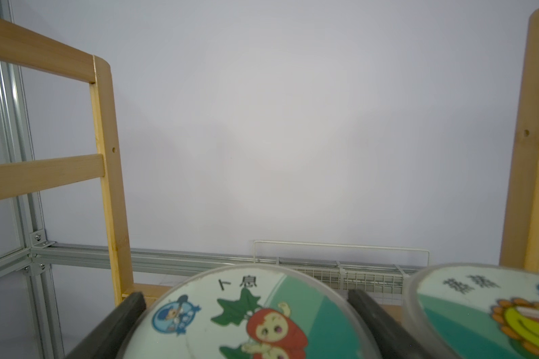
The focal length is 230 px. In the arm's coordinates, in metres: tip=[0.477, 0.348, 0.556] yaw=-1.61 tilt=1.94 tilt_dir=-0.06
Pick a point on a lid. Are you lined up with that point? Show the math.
Lid: pixel (490, 317)
Where the gripper would land if lowered vertically: (246, 303)
Error right in the picture ~ 0.084 m
Error up in the picture ~ -0.016 m
Picture right, in the arm's axes = (cos(yaw), sin(yaw)) = (cos(-1.61), sin(-1.61)) = (-0.039, -0.999)
Picture up, in the arm's axes = (-sin(yaw), cos(yaw)) = (0.999, -0.039)
Move = error right * picture right + error up * picture up = 0.084 * (-0.039, -0.999) + (-0.016) * (0.999, -0.039) = (-0.019, -0.083) m
Target = tip + move = (0.477, 0.348) + (-0.019, -0.083) = (0.458, 0.265) m
Length of the move = sqrt((-0.019)**2 + (-0.083)**2) = 0.085 m
Lined up (within 0.02 m)? 0.085 >= 0.02, so no
